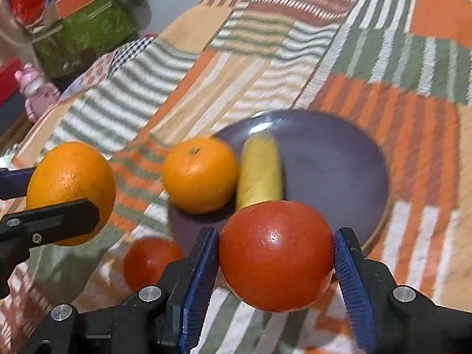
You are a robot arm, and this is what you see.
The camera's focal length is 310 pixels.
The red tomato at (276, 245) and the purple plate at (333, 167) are 0.174 meters apart.
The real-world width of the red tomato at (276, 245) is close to 0.041 meters.
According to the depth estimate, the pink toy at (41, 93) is 0.765 meters from the camera.
